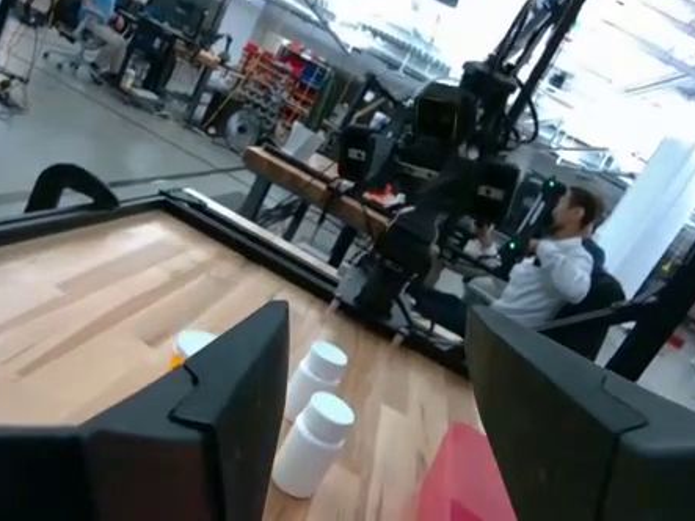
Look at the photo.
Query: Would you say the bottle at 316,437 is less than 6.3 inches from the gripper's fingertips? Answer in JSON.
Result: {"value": false}
